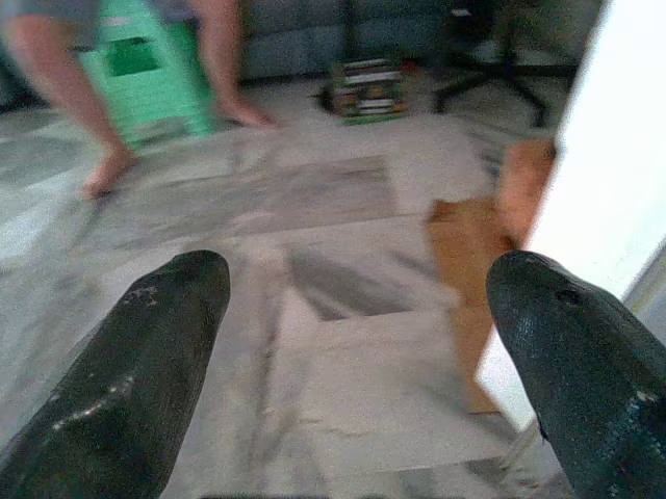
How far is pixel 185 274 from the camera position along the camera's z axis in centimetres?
7.9

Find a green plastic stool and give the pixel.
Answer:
[147, 78]

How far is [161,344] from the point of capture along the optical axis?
2.71 inches

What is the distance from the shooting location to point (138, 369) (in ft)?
0.205

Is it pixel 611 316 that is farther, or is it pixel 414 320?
pixel 414 320

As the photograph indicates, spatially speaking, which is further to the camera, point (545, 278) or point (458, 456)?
point (458, 456)

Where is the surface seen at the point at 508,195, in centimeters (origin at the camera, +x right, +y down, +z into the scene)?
(41.7, -13.2, 100.9)

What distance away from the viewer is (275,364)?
86.1 centimetres

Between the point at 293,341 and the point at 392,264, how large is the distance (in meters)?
0.297

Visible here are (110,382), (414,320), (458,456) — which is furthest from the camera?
(414,320)

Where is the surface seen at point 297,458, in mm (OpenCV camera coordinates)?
(-68, 366, 731)

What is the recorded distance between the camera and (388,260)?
101.1 cm

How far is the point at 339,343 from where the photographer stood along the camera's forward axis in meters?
0.876

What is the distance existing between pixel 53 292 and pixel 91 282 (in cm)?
9.0

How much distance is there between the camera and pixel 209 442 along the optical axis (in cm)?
76.6

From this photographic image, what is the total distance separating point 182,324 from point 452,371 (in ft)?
2.659

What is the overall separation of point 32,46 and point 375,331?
3.604 ft

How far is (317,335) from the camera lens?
2.935 ft
